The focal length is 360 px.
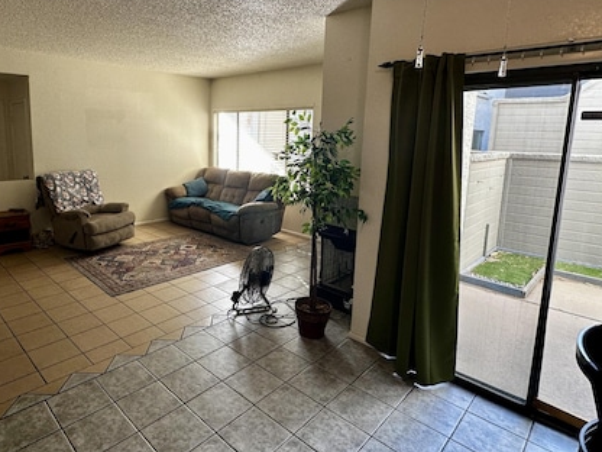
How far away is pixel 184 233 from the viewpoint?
5.61 m

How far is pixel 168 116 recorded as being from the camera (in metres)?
5.97

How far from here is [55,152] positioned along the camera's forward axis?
4659mm

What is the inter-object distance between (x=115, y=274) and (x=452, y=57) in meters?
3.74

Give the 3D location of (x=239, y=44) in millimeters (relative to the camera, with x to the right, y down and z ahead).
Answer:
(-737, -2133, 3950)

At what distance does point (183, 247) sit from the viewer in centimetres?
496

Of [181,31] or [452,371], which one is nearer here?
[452,371]

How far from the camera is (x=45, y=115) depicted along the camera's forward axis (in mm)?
4428

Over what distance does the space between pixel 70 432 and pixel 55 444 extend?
8cm

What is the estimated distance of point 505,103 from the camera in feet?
7.47

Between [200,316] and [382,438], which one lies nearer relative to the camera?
[382,438]

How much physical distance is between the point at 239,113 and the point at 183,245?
2.75 metres

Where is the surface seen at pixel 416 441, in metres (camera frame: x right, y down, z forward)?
(0.57, 1.11, 2.16)

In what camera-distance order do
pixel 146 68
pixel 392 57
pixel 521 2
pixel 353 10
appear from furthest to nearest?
pixel 146 68 > pixel 353 10 > pixel 392 57 > pixel 521 2

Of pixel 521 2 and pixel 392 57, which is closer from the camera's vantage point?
pixel 521 2

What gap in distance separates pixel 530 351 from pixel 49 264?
4663 mm

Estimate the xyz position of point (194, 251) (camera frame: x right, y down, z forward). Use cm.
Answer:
(-149, 32, 482)

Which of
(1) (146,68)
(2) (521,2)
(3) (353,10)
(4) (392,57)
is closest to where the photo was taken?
(2) (521,2)

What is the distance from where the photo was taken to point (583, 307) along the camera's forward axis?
96.1 inches

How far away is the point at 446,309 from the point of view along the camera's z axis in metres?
2.49

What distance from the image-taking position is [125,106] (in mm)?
5316

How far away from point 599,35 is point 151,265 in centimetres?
420

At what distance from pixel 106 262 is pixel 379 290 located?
10.7 ft
